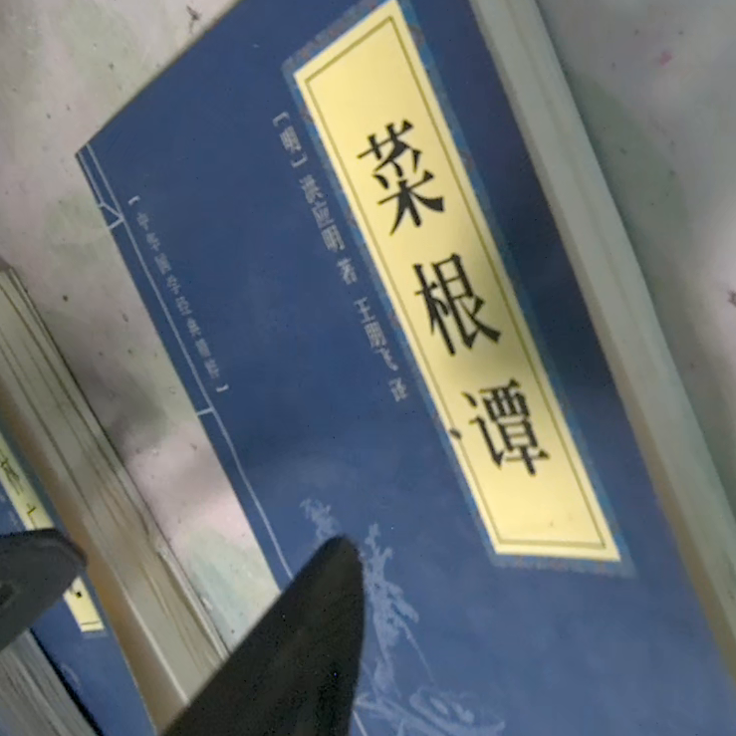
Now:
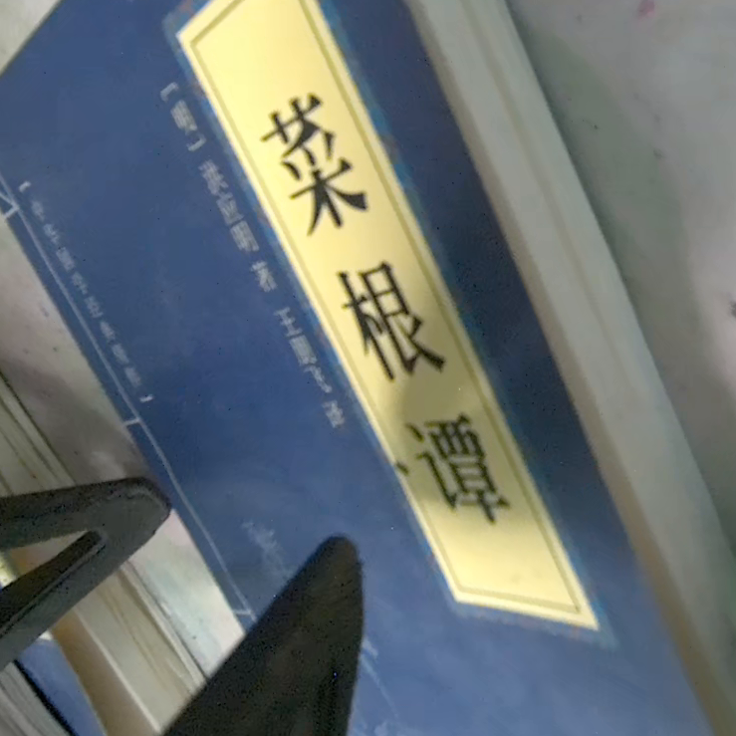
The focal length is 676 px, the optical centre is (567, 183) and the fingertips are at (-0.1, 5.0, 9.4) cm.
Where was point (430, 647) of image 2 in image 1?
[469, 603]
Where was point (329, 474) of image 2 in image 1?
[388, 446]
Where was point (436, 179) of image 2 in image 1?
[504, 187]
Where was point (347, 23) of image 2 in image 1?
[440, 66]
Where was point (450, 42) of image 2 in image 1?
[518, 80]
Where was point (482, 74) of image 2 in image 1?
[540, 105]
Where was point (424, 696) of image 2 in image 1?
[460, 654]
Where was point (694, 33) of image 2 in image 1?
[701, 78]
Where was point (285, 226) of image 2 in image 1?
[370, 228]
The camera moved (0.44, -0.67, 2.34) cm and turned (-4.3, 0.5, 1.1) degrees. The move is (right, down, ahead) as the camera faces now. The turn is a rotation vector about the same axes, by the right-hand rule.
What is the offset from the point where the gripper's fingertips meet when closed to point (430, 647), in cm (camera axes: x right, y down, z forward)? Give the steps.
In image 1: (469, 603)
Lens distortion: small
Corrected for the turn = (469, 603) rotated by (4.3, -0.5, -1.1) degrees = (475, 538)
Disparity in y = 538 - 647 = -109 px
Pixels from centre = 538 - 183 = 355 px
Depth = (focal length * move down - pixels from centre * move ahead) / disparity = (676 * (-0.67) - 355 * 2.34) / (-109) = (-452.92 - 830.7) / (-109) = -1283.62 / (-109) = 11.8 cm
Right of the camera ≈ -2.4 cm
Down from the camera ≈ 7.6 cm
Offset = (right, down, depth) - fingertips = (-2.4, 7.6, 11.8) - (-0.1, 5.0, 9.4) = (-2.3, 2.6, 2.4) cm
If I closed now, would that point be between the fingertips? no
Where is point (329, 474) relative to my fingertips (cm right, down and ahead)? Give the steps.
In image 1: (388, 446)
Lens distortion: small
Corrected for the turn = (388, 446) rotated by (4.3, -0.5, -1.1) degrees = (391, 393)
Disparity in y = 393 - 474 = -81 px
Pixels from centre = 393 - 183 = 210 px
Depth = (focal length * move down - pixels from centre * move ahead) / disparity = (676 * (-0.67) - 210 * 2.34) / (-81) = (-452.92 - 491.4) / (-81) = -944.32 / (-81) = 11.7 cm
Right of the camera ≈ -4.1 cm
Down from the camera ≈ 4.7 cm
Offset = (right, down, depth) - fingertips = (-4.1, 4.7, 11.7) - (-0.1, 5.0, 9.4) = (-4.0, -0.3, 2.3) cm
If I closed now, would that point be between the fingertips? no
